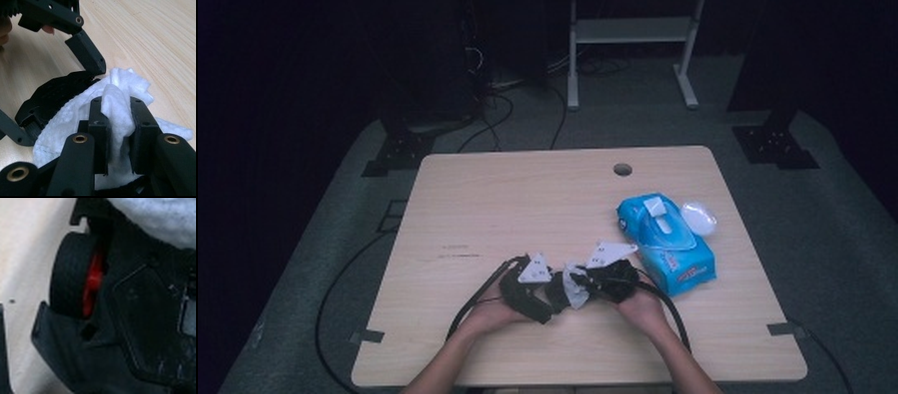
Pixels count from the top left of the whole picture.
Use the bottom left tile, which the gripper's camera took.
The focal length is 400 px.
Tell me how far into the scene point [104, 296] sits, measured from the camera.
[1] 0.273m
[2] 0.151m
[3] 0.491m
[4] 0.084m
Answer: 4
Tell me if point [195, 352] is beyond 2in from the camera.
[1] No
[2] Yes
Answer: 2
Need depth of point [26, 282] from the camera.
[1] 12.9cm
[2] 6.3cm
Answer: 1
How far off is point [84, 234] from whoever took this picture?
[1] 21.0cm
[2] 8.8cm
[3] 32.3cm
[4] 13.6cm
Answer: 2
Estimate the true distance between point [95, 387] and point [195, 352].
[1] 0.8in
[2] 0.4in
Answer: 1
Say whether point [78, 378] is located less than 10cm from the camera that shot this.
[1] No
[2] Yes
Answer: 2
